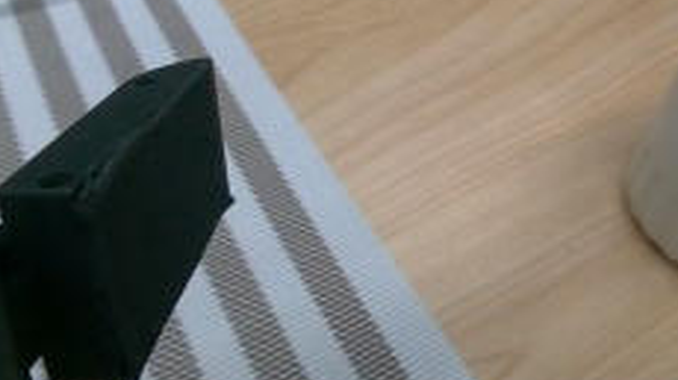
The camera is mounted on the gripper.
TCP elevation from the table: 3.8in
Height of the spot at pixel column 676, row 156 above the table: 1.5in
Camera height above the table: 6.7in
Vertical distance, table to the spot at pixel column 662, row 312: 0.0in
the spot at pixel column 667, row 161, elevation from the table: 1.3in
